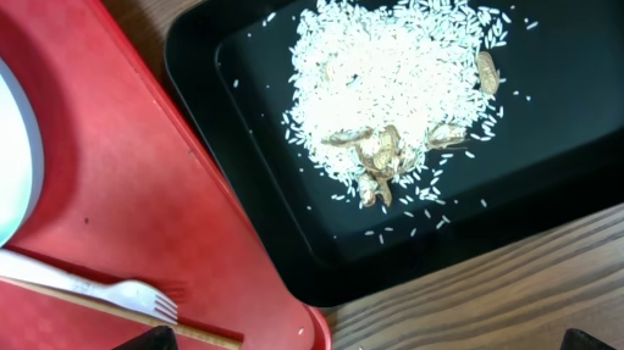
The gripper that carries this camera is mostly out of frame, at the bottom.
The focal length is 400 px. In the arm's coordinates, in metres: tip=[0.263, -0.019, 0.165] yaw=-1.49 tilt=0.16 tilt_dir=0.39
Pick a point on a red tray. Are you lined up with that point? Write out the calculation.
Red tray: pixel (139, 218)
Where the gripper would land: (381, 185)
Offset right in the image ≈ -0.173 m
Offset up in the image ≈ -0.030 m
Image right, in the arm's axes = (cos(yaw), sin(yaw)) = (cos(-1.49), sin(-1.49)) = (0.081, -0.997)
Image up, in the arm's axes = (-sin(yaw), cos(yaw)) = (0.997, 0.081)
Move = offset right × image right + offset up × image up = -0.173 × (0.081, -0.997) + (-0.030) × (0.997, 0.081) = (-0.044, 0.170) m
New position = tip + move = (0.263, -0.019) + (-0.044, 0.170) = (0.219, 0.151) m
Length of the move = √((-0.044)² + 0.170²) = 0.176 m
Lined up (within 0.02 m)? 0.176 ≥ 0.02, so no
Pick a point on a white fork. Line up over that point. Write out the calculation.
White fork: pixel (131, 294)
Where the gripper would land: (381, 185)
Offset right in the image ≈ -0.187 m
Offset up in the image ≈ -0.089 m
Image right, in the arm's axes = (cos(yaw), sin(yaw)) = (cos(-1.49), sin(-1.49)) = (0.081, -0.997)
Image up, in the arm's axes = (-sin(yaw), cos(yaw)) = (0.997, 0.081)
Move = offset right × image right + offset up × image up = -0.187 × (0.081, -0.997) + (-0.089) × (0.997, 0.081) = (-0.104, 0.179) m
New position = tip + move = (0.263, -0.019) + (-0.104, 0.179) = (0.159, 0.160) m
Length of the move = √((-0.104)² + 0.179²) = 0.207 m
Lined up before moving (within 0.02 m)? 0.207 ≥ 0.02, so no
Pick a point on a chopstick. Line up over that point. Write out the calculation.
Chopstick: pixel (191, 332)
Where the gripper would land: (381, 185)
Offset right in the image ≈ -0.146 m
Offset up in the image ≈ -0.123 m
Image right, in the arm's axes = (cos(yaw), sin(yaw)) = (cos(-1.49), sin(-1.49)) = (0.081, -0.997)
Image up, in the arm's axes = (-sin(yaw), cos(yaw)) = (0.997, 0.081)
Move = offset right × image right + offset up × image up = -0.146 × (0.081, -0.997) + (-0.123) × (0.997, 0.081) = (-0.134, 0.136) m
New position = tip + move = (0.263, -0.019) + (-0.134, 0.136) = (0.129, 0.117) m
Length of the move = √((-0.134)² + 0.136²) = 0.191 m
Lined up before moving (within 0.02 m)? 0.191 ≥ 0.02, so no
